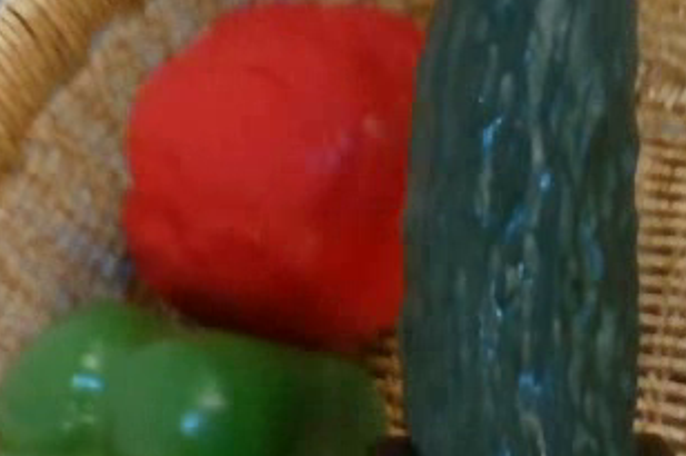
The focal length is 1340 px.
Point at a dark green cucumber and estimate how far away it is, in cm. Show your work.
Pixel: (520, 312)
Edge pixels: (405, 234), (635, 232)
Size in pixels = sqrt((635 - 405)^2 + (234 - 232)^2) = 230 px
Physical size ≈ 2.8 cm
Distance from the camera = focal length * physical size / size in pixels = 1340 * 2.8 / 230 = 16.3 cm
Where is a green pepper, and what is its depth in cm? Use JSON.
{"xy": [159, 445], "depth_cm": 24.1}
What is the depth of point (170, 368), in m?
0.244
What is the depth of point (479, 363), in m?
0.156
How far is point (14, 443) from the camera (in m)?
0.250
